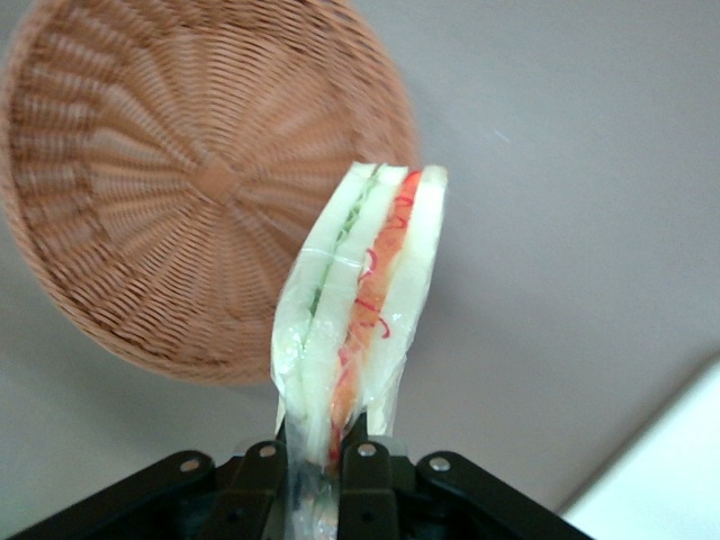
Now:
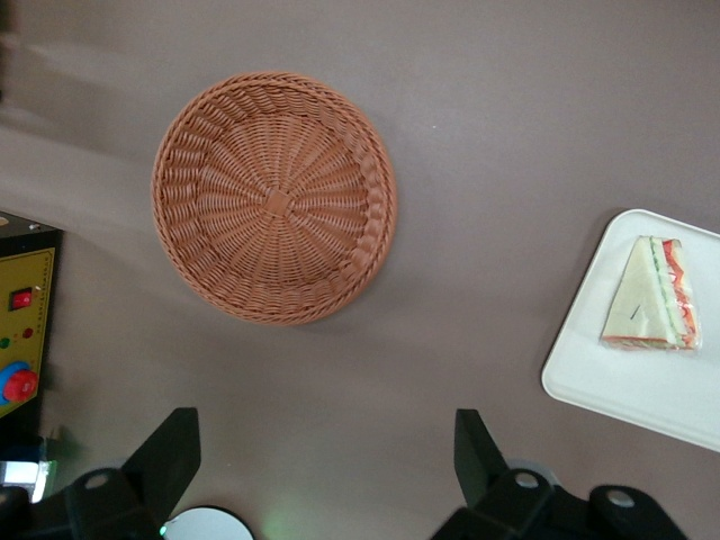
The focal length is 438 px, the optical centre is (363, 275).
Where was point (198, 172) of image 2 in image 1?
[100, 90]
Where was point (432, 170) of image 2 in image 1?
[477, 204]
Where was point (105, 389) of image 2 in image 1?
out of view
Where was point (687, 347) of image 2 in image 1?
out of view
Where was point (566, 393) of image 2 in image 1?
out of view
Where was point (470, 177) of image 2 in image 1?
[533, 233]
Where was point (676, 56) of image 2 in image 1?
out of view
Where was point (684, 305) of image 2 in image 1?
out of view
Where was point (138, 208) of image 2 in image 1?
out of view
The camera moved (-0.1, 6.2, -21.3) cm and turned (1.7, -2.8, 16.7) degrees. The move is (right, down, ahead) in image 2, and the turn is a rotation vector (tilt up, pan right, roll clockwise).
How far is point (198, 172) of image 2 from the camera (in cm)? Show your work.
Same point in image 1: (100, 90)
Lens distortion: small
Without the rotation = (100, 90) rotated by (-1.7, 2.8, -16.7) degrees = (92, 187)
Parallax in x = 92 - 198 = -106 px
Pixels from centre = 92 - 363 = -271 px
Depth = (focal length * move right - pixels from centre * move ahead) / parallax = (438 * (-0.1) - (-271) * (-21.3)) / (-106) = (-43.8 - 5772.3) / (-106) = -5816.1 / (-106) = 54.9 cm
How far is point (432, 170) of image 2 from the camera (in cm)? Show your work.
Same point in image 1: (477, 204)
Lens distortion: small
Without the rotation = (477, 204) rotated by (-1.7, 2.8, -16.7) degrees = (475, 183)
Parallax in x = 475 - 432 = 43 px
Pixels from centre = 475 - 363 = 112 px
Depth = (focal length * move right - pixels from centre * move ahead) / parallax = (438 * (-0.1) - 112 * (-21.3)) / 43 = (-43.8 - (-2385.6)) / 43 = 2341.8 / 43 = 54.5 cm
